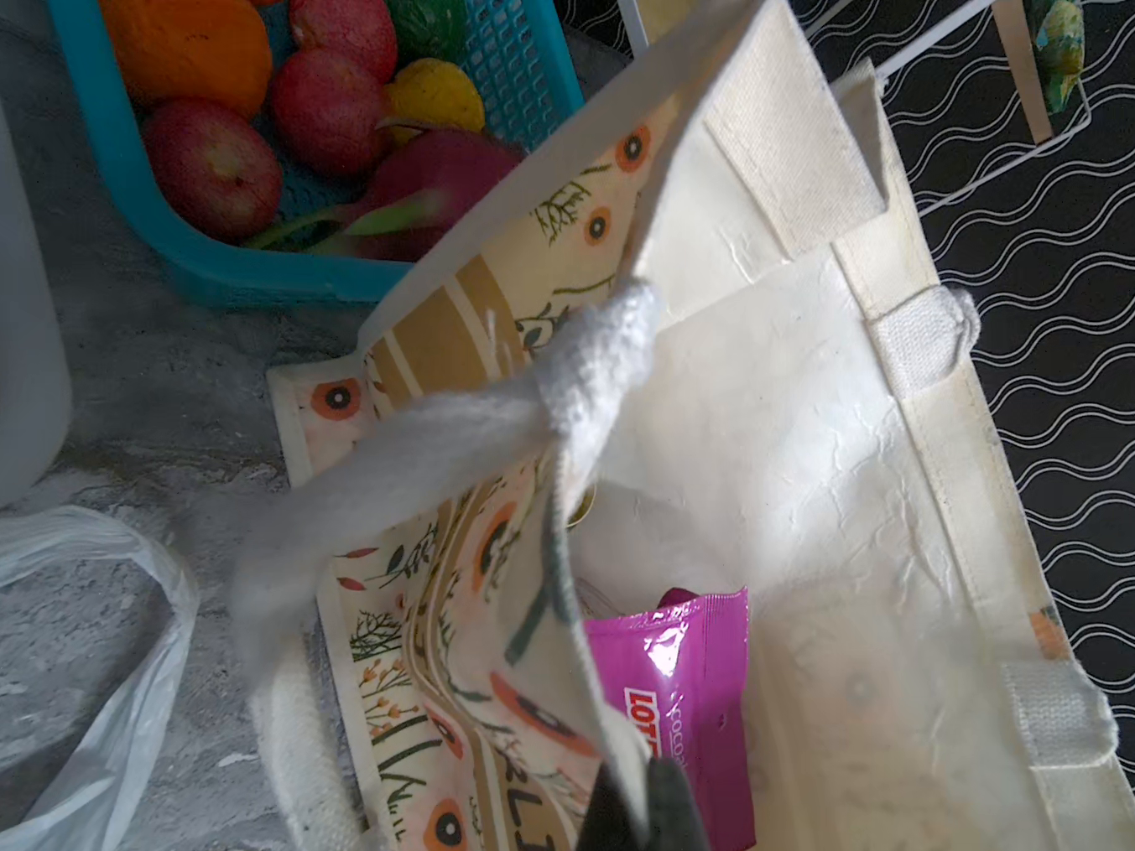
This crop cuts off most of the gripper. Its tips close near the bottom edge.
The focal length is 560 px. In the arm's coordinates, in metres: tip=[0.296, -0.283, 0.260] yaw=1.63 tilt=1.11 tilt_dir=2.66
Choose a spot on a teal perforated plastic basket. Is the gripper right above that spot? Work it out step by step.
Teal perforated plastic basket: at (520, 68)
Where the gripper would land: (239, 761)
Offset right in the picture ≈ 0.046 m
Offset up in the picture ≈ 0.399 m
Picture right, in the arm's axes = (cos(yaw), sin(yaw)) = (cos(1.63), sin(1.63)) = (-0.059, 0.998)
Picture up, in the arm's axes = (-sin(yaw), cos(yaw)) = (-0.998, -0.059)
Move = offset right × picture right + offset up × picture up = 0.046 × (-0.059, 0.998) + 0.399 × (-0.998, -0.059) = (-0.401, 0.022) m
Target = tip + move = (0.296, -0.283) + (-0.401, 0.022) = (-0.105, -0.261) m
Distance to move = √((-0.401)² + 0.022²) = 0.402 m
Lined up (within 0.02 m)? 0.402 ≥ 0.02, so no
